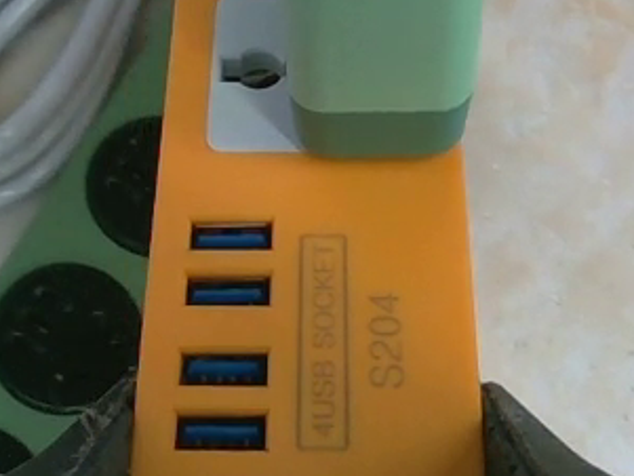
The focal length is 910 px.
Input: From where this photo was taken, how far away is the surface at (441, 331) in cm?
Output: About 12.7 centimeters.
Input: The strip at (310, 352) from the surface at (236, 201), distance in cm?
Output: About 2.6 centimeters.
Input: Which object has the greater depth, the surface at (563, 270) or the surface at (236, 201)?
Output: The surface at (563, 270).
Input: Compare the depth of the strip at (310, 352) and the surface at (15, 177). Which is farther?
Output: The surface at (15, 177).
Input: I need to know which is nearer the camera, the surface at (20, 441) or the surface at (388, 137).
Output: The surface at (388, 137).
